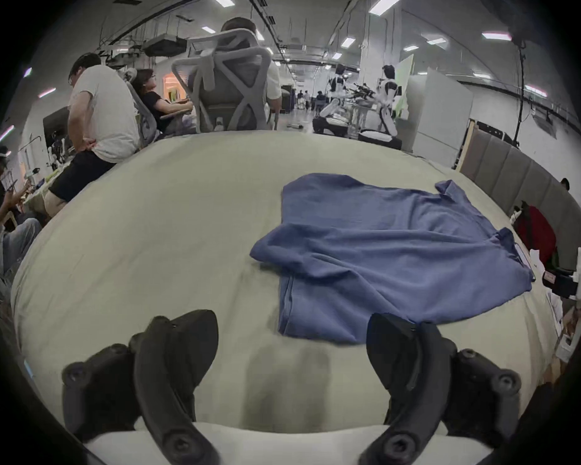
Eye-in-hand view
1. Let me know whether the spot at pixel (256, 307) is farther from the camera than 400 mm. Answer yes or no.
No.
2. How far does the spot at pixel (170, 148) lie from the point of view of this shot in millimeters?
606 mm.
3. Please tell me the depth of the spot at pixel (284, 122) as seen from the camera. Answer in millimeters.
3968 mm.
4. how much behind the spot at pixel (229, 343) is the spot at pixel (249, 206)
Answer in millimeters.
152 mm.
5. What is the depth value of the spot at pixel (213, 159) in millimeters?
452 mm.
